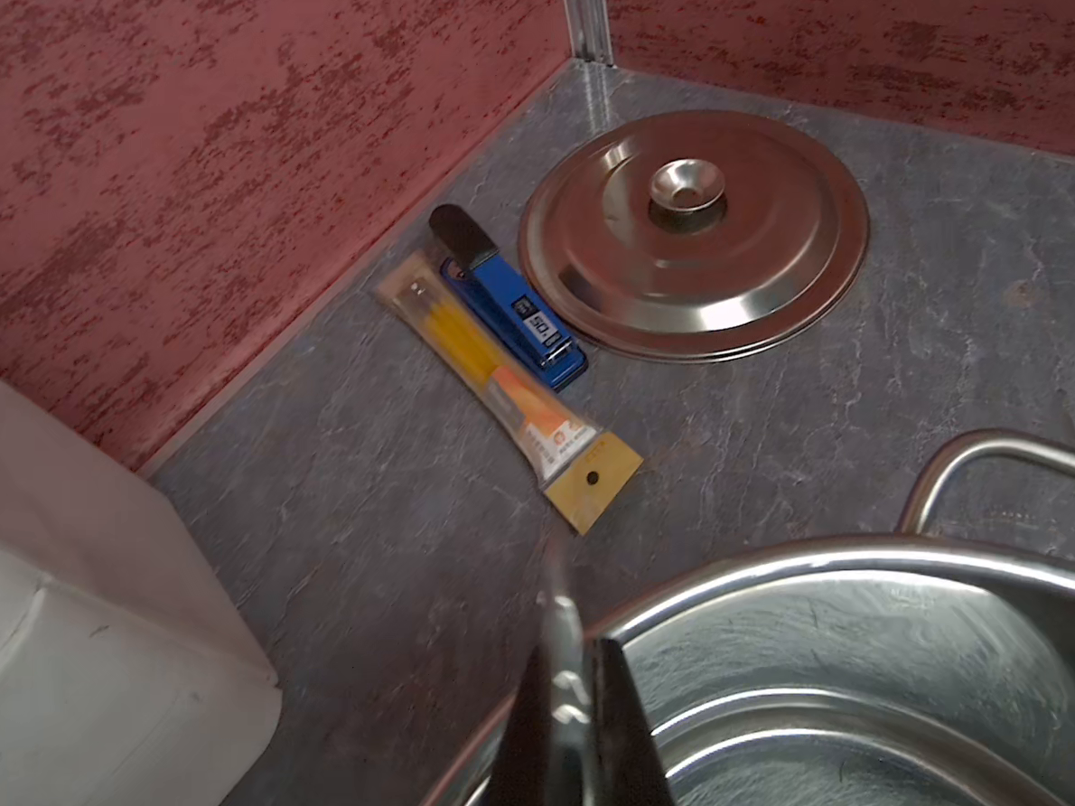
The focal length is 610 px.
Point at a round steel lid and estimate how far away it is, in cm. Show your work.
Location: (695, 229)
Edge pixels: (520, 236), (867, 236)
Span in the image = 867 - 520 = 347 px
True span ≈ 25.9 cm
Distance from the camera = focal length * true span / span in the image = 610 * 25.9 / 347 = 45.5 cm
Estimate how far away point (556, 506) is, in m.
0.346
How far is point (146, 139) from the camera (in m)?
0.381
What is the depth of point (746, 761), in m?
0.261
